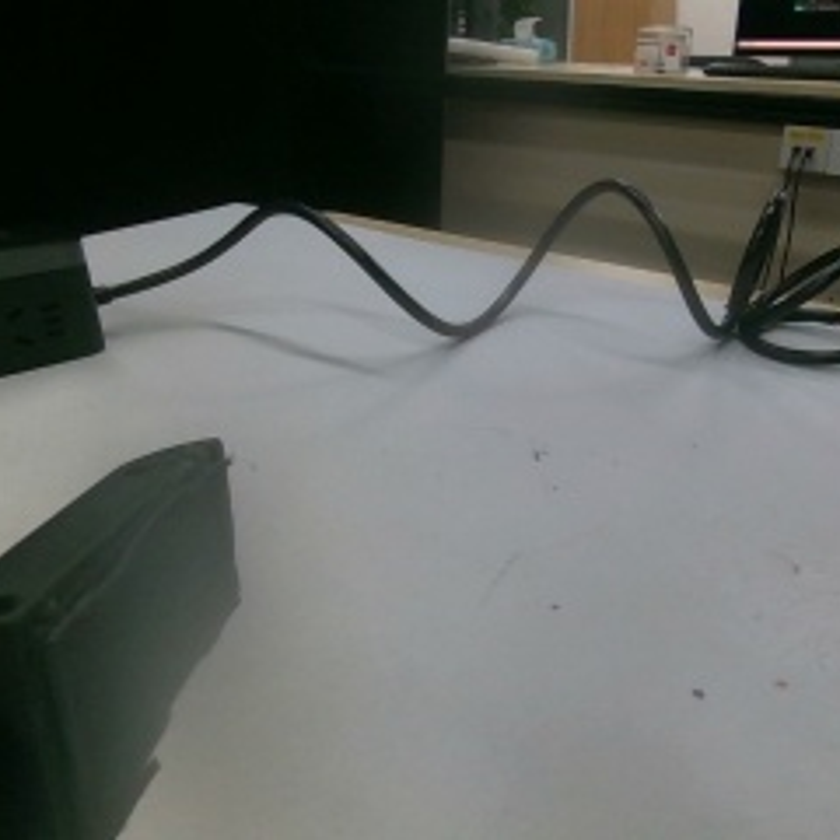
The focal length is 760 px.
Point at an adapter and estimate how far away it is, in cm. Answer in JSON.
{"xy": [12, 288], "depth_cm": 34.1}
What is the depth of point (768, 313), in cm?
40.6
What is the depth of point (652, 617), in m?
0.21
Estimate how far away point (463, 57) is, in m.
1.70
